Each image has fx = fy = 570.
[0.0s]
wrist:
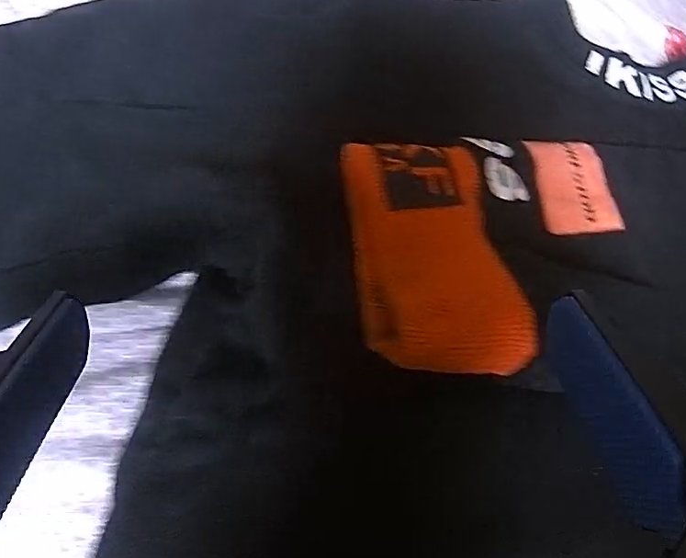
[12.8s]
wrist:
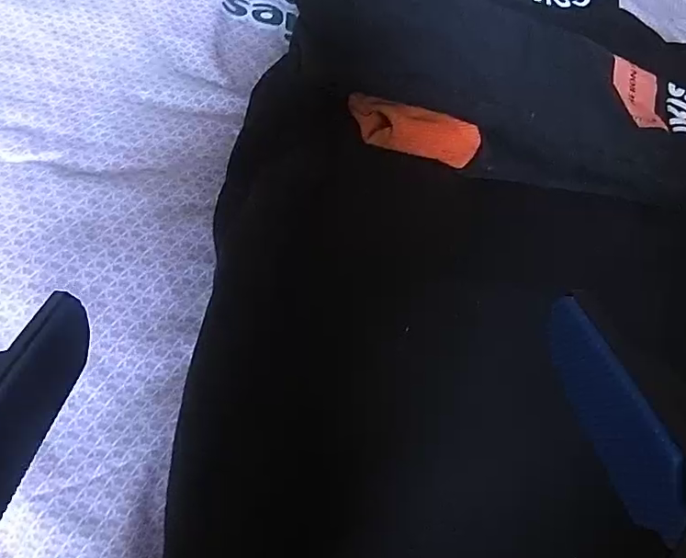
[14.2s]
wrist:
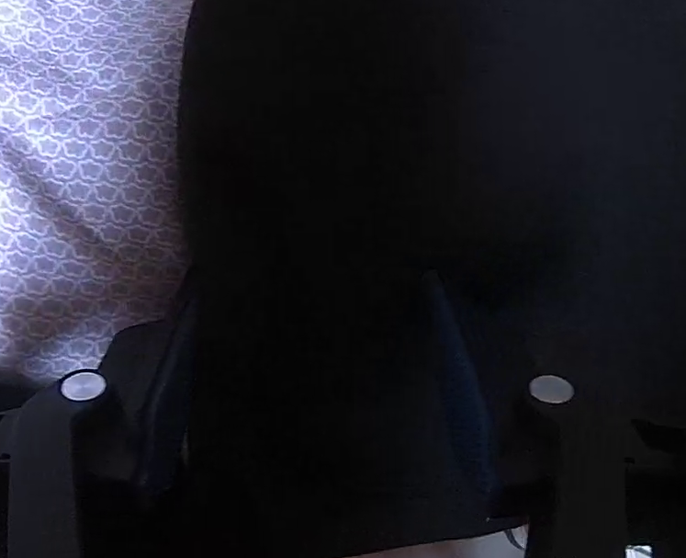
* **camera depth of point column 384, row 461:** 4.6 inches
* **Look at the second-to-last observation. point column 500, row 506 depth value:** 7.1 inches
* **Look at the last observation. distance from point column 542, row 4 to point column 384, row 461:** 5.4 inches
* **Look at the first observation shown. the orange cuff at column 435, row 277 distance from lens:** 7.3 inches
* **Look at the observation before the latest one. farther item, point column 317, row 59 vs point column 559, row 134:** point column 559, row 134
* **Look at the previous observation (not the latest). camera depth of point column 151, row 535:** 6.1 inches
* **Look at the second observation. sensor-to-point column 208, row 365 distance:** 6.5 inches
